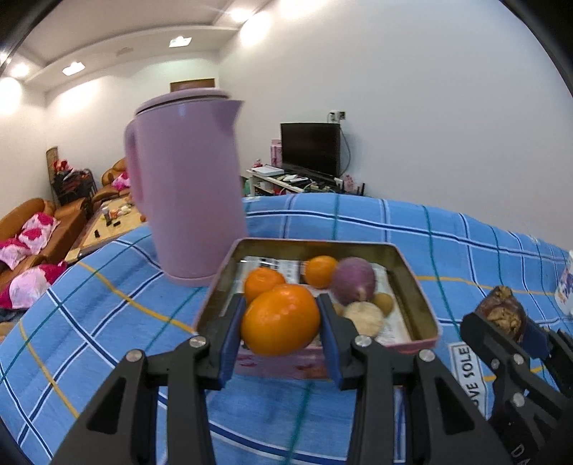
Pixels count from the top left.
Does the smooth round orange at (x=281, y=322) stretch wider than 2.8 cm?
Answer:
Yes
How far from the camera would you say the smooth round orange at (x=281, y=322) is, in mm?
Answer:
Around 91 mm
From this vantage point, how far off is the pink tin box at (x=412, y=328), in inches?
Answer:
Around 7.0 in
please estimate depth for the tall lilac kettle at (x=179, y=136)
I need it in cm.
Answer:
Around 18.1 cm
